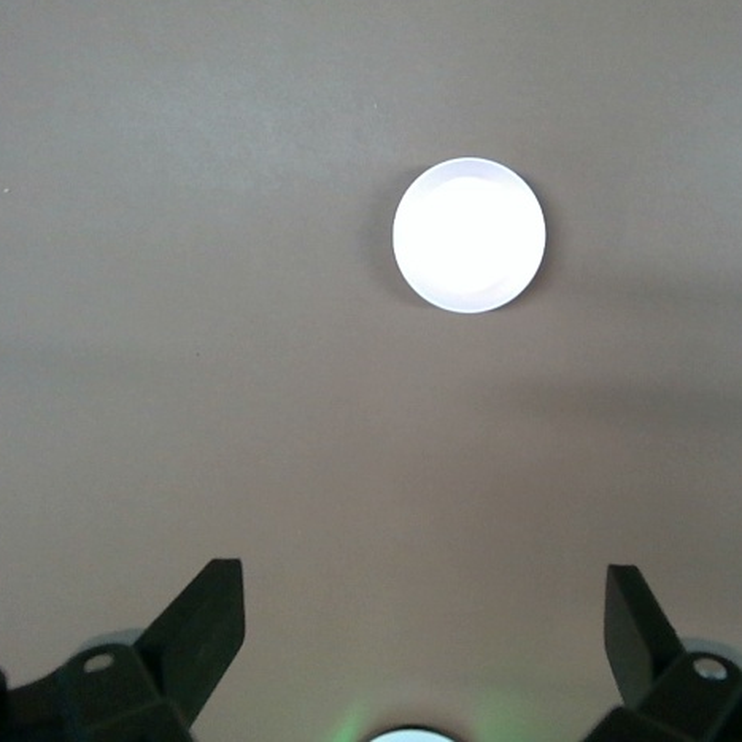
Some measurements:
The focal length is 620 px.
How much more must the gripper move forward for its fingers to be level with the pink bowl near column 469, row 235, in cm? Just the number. 36.9
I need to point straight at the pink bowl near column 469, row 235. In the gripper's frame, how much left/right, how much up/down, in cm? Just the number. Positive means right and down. 1.4, -14.1
